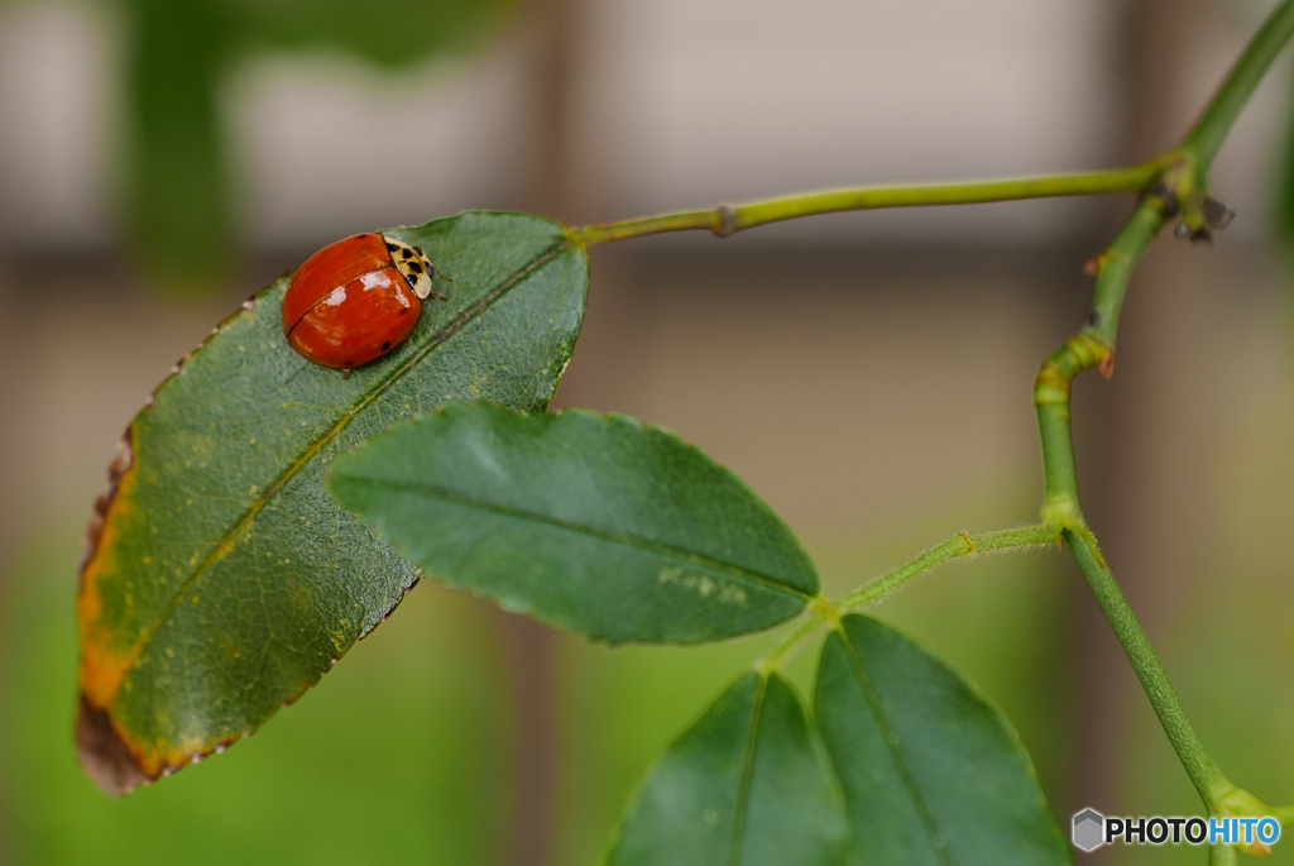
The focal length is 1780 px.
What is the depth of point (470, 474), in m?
0.072
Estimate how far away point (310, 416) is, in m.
0.080
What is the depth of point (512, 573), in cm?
7.1
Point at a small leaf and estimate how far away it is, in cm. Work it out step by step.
Pixel: (260, 507)
Endpoints: (77, 741), (536, 216)
Apparent size = sqrt((536 - 77)^2 + (741 - 216)^2) = 697 px
Actual size: about 3.1 cm
Depth = focal length * actual size / apparent size = 1780 * 3.1 / 697 = 7.9 cm
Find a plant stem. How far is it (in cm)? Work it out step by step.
Pixel: (875, 200)
Endpoints: (575, 230), (1160, 173)
Apparent size = sqrt((1160 - 575)^2 + (230 - 173)^2) = 588 px
Actual size: about 2.6 cm
Depth = focal length * actual size / apparent size = 1780 * 2.6 / 588 = 7.9 cm
